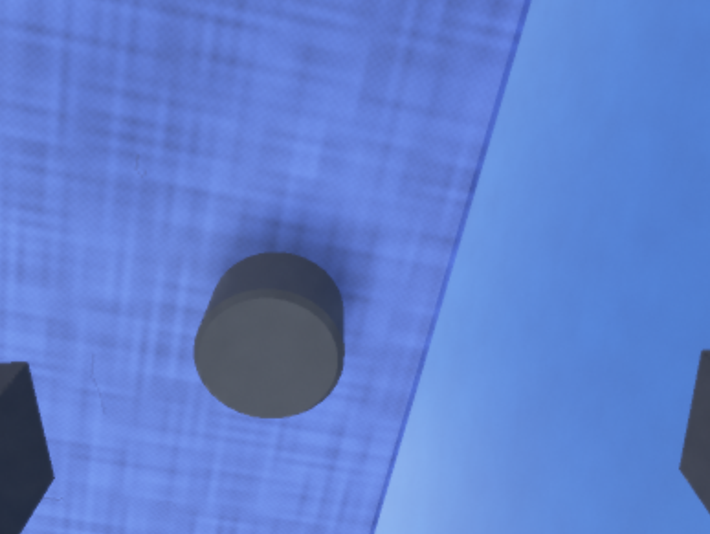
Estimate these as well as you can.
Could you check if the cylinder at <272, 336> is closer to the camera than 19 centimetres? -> Yep.
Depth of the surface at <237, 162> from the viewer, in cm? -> 13.4 centimetres.
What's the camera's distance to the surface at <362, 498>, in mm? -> 175 millimetres.
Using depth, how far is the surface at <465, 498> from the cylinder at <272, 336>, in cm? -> 48.7 centimetres.
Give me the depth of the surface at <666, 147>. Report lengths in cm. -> 33.8 centimetres.
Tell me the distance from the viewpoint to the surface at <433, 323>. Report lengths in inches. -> 6.1 inches.
